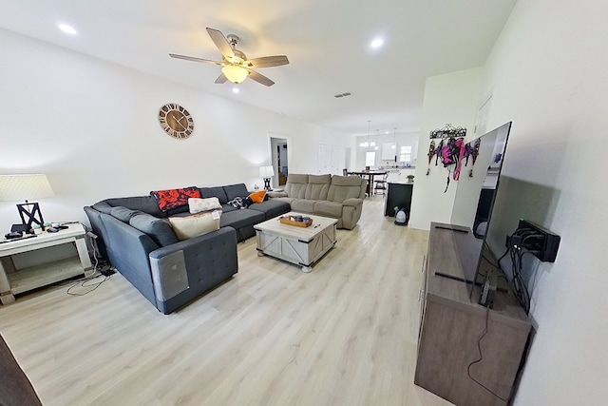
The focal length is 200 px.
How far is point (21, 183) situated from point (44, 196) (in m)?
0.17

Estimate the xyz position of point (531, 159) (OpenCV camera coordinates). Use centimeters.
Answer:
(122, -23, 108)

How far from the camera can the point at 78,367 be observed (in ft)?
4.33

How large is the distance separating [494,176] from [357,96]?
12.5ft

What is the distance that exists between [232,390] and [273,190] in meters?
4.08

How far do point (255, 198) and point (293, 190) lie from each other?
0.99 metres

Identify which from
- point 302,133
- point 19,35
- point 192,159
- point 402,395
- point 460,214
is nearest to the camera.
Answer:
point 402,395

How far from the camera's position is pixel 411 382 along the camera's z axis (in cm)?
122

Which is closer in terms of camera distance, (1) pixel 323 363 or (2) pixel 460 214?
(1) pixel 323 363

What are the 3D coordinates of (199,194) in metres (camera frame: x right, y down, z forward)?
(-1.88, -0.15, 3.61)

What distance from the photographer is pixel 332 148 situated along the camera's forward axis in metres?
8.91

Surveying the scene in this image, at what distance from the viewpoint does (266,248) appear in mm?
2738

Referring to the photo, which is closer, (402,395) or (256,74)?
(402,395)

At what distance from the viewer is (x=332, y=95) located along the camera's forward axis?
4062 millimetres

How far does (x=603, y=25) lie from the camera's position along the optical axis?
711 mm

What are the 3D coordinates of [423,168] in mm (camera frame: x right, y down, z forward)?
(2113, -606, 3574)

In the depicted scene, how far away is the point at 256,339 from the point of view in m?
1.51

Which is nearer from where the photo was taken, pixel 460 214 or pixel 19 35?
pixel 460 214

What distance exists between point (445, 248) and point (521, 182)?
65 centimetres

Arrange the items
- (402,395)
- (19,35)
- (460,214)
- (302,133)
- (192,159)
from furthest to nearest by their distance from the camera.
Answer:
(302,133)
(192,159)
(19,35)
(460,214)
(402,395)

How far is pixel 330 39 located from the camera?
87.4 inches

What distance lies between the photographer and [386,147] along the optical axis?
9.87 meters

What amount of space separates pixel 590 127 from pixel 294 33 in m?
2.35
